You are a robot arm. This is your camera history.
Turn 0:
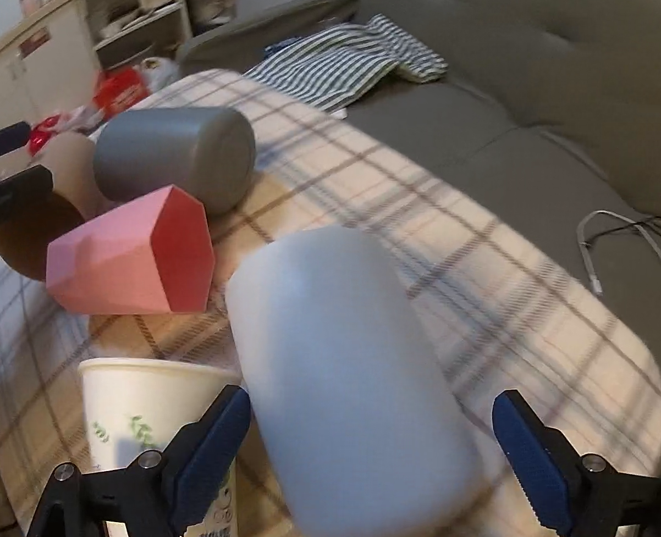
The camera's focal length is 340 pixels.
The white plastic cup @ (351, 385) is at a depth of 89 millimetres.
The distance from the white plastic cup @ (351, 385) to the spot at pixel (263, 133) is 237 millimetres.
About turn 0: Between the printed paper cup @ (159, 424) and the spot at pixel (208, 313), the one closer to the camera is the printed paper cup @ (159, 424).
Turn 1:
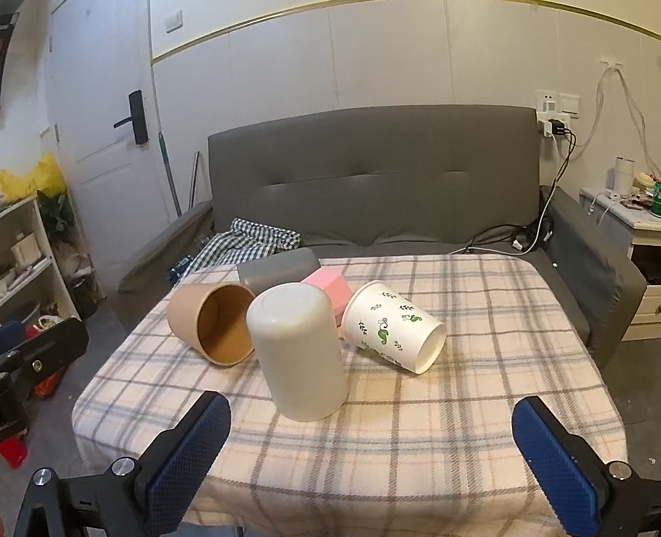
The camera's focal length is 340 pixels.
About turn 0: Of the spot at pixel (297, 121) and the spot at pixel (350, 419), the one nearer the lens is the spot at pixel (350, 419).
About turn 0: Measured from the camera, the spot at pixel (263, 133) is 266 millimetres away.
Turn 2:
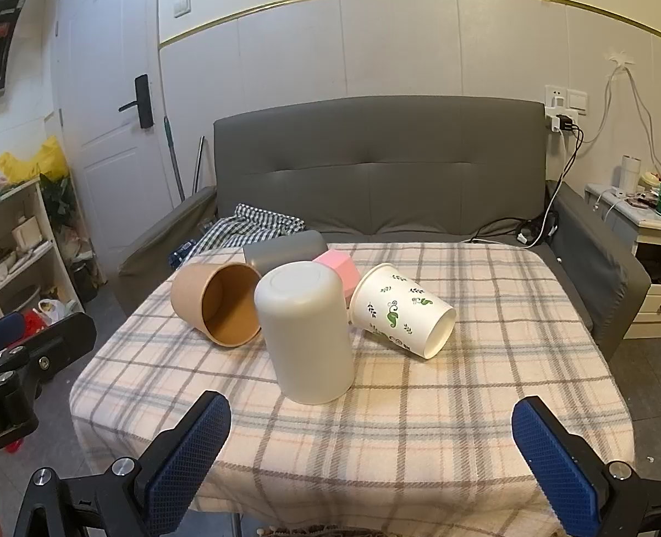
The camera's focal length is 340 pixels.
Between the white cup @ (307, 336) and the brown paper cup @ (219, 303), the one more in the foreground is the white cup.
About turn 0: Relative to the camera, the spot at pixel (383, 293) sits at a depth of 109 millimetres.
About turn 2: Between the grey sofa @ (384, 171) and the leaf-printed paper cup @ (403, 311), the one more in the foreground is the leaf-printed paper cup.
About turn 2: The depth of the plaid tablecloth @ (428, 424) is 231 millimetres.
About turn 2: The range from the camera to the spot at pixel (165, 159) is 1363 millimetres.
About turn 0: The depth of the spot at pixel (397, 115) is 618 millimetres.
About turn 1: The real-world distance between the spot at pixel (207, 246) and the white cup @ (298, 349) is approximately 897 millimetres.
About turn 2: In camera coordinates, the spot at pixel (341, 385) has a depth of 266 millimetres.
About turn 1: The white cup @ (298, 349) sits 238 millimetres from the camera.
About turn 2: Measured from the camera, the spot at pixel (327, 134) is 1059 millimetres away.
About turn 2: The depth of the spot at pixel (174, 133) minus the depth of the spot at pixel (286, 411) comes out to 1026 millimetres.
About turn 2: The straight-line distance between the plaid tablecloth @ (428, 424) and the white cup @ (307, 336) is 114 millimetres.
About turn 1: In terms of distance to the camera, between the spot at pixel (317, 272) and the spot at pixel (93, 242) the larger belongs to the spot at pixel (93, 242).
